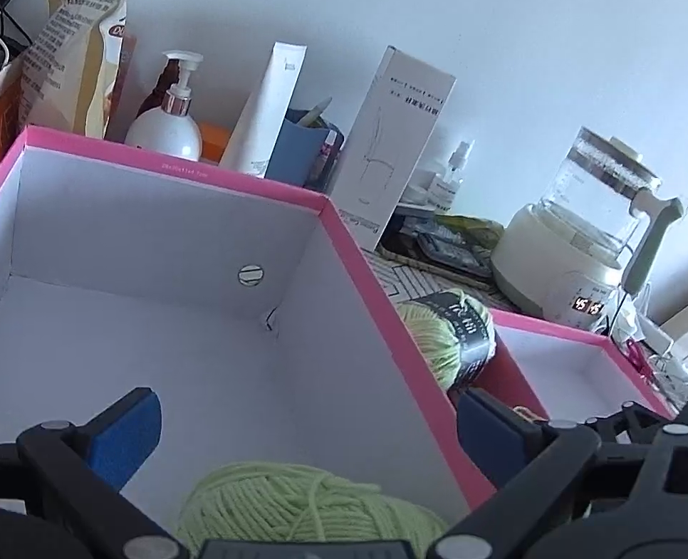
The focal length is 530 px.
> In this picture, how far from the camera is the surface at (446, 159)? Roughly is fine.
689 mm
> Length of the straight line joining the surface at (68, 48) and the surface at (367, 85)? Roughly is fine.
365 mm
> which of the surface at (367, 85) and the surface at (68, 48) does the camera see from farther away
the surface at (367, 85)
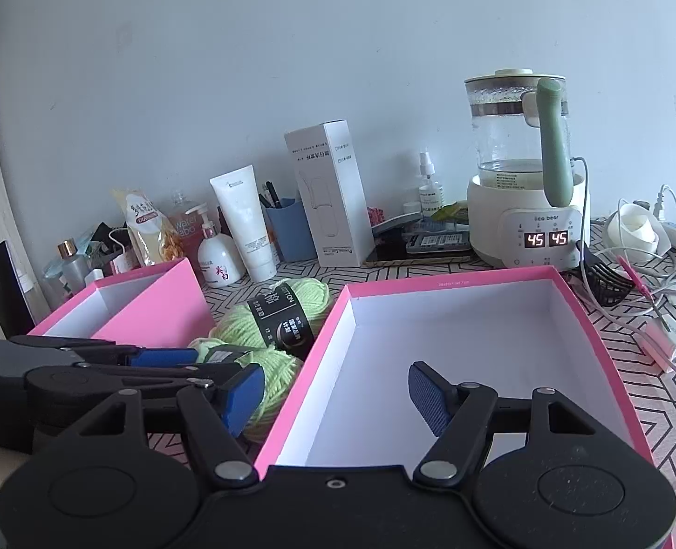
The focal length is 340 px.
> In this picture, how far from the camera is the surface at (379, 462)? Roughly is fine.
204 mm
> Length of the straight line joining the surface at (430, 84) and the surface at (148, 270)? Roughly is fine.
494 mm
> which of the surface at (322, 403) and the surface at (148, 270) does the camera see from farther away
the surface at (148, 270)
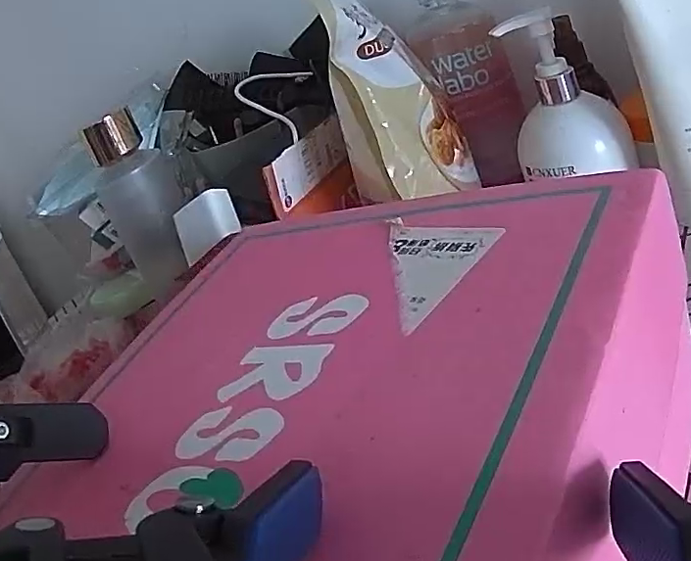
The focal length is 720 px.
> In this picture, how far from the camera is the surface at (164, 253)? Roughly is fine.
513 mm
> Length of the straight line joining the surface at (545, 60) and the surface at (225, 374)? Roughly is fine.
303 mm
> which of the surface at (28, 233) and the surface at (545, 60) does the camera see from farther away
the surface at (28, 233)
